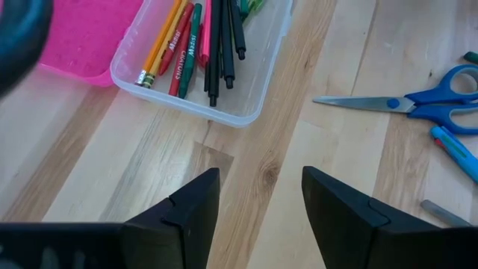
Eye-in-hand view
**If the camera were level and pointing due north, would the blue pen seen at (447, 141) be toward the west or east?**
east

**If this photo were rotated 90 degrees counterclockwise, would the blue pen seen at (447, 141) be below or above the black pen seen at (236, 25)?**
above

